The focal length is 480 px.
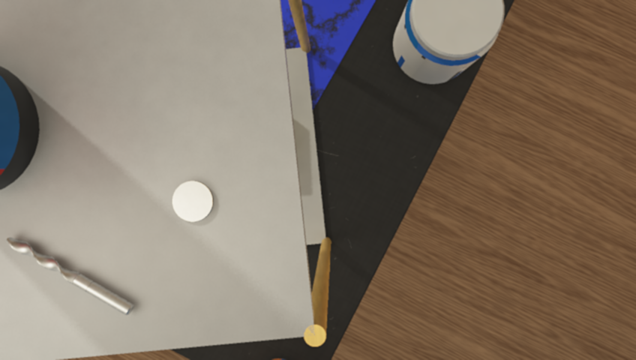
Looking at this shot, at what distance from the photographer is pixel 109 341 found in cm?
23.3

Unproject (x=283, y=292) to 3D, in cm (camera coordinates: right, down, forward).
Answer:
(-1.6, 5.4, 23.0)

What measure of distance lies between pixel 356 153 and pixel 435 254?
0.971 meters

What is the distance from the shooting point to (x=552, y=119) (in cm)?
141.0

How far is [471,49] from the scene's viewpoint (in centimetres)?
42.2

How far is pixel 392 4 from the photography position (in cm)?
53.9

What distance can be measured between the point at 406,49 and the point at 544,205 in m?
1.129

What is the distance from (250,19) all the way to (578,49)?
1.456 m

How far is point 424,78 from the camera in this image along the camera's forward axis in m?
0.512

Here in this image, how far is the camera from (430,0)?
423 mm

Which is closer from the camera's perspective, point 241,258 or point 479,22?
point 241,258

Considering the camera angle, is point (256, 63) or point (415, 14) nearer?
point (256, 63)

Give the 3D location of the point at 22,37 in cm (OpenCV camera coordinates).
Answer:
(-14.4, -7.0, 23.2)

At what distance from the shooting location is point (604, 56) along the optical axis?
140.2 centimetres

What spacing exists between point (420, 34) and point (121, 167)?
0.970ft

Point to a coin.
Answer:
[193, 201]

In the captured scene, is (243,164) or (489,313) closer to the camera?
(243,164)

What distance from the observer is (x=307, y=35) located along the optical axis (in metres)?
0.482
